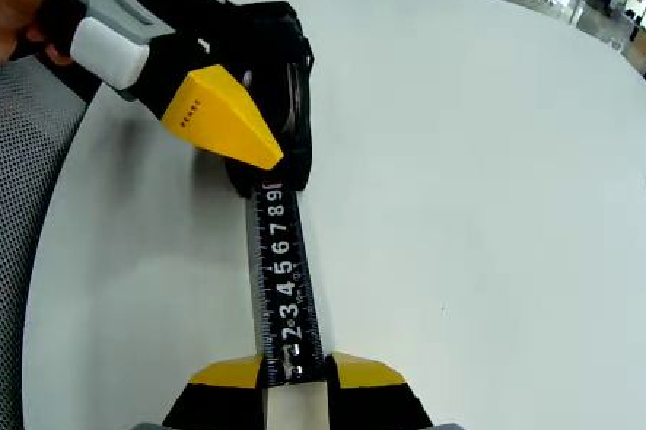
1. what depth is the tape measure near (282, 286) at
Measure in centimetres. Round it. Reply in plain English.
The range from the camera to the tape measure near (282, 286) is 12 cm.
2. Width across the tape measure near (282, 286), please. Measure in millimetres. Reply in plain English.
Width-wise, the tape measure near (282, 286) comes in at 24 mm.
